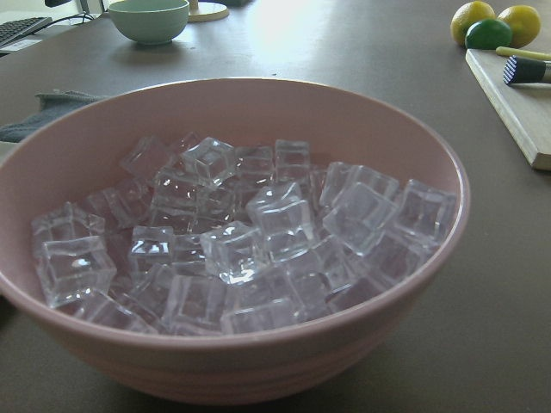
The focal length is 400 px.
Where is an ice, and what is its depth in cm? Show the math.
Pixel: (65, 274)
Edge pixels: (39, 277), (109, 258)
Span in pixels = sqrt((109 - 39)**2 + (277 - 258)**2) = 73 px
Physical span ~ 3.1 cm
Depth = focal length * physical span / span in pixels = 400 * 3.1 / 73 = 17.0 cm
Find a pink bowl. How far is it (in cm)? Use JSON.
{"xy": [67, 161], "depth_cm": 20.9}
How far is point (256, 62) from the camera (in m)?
0.600
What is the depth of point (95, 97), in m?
0.461
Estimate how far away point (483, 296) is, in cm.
23.8
